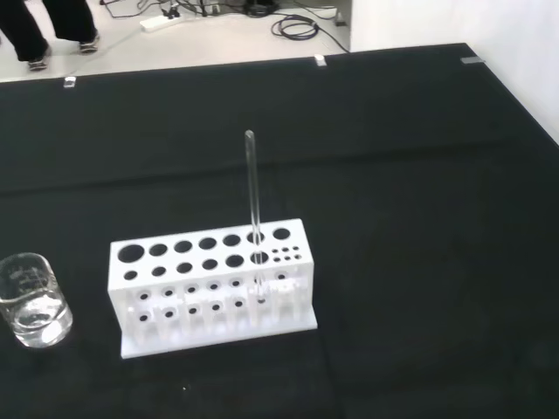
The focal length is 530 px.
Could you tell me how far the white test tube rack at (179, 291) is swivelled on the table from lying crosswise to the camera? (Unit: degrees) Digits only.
9

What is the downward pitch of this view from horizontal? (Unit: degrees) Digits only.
44

